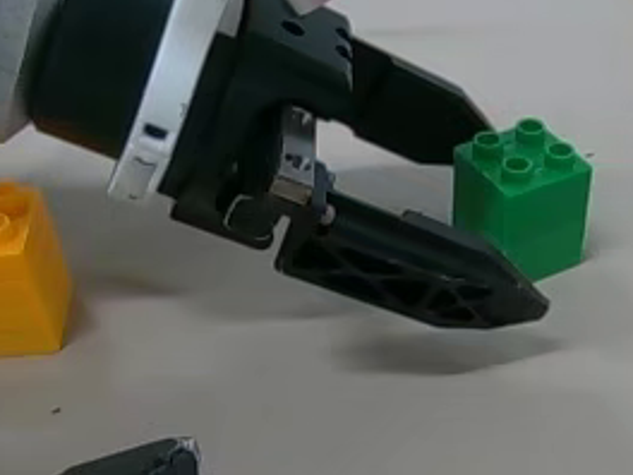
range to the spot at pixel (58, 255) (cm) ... 28.1
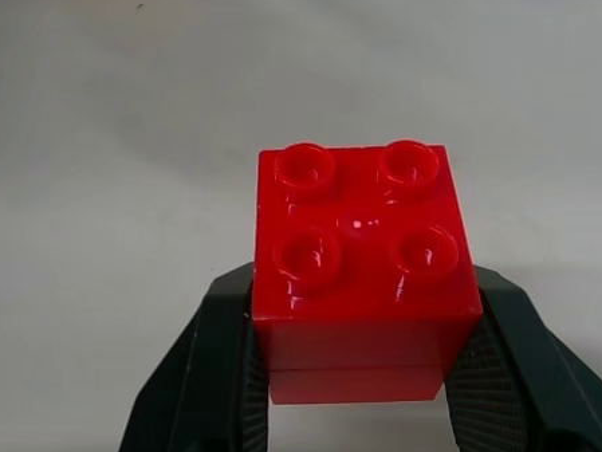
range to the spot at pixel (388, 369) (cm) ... 8.5
